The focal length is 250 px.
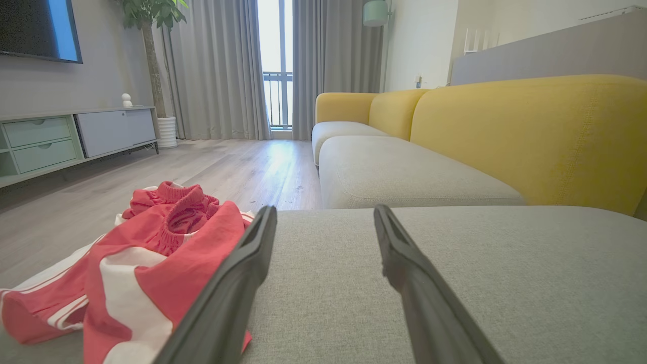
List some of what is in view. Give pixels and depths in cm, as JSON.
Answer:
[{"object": "garment", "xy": [141, 273], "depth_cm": 19.4}]

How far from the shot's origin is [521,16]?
1.426 metres

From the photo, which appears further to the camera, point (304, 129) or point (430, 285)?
point (304, 129)

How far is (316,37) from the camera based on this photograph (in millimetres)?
3370

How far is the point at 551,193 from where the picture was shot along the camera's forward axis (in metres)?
0.685

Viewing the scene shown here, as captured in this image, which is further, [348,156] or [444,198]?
[348,156]

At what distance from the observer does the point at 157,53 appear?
10.367ft

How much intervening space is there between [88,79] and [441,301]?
10.521 ft

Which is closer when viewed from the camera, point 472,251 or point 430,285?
point 430,285

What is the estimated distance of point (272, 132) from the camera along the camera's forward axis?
3780mm

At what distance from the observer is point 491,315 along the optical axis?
0.776 feet

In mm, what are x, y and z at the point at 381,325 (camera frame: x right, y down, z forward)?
(54, 124, 229)

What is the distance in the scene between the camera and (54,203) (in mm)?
1413

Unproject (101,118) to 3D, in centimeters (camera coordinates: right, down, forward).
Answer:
(-175.0, -58.9, 188.2)

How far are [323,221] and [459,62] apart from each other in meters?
1.809

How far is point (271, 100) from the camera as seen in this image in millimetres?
3750

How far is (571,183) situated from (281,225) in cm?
79.0

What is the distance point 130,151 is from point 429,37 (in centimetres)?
323.7
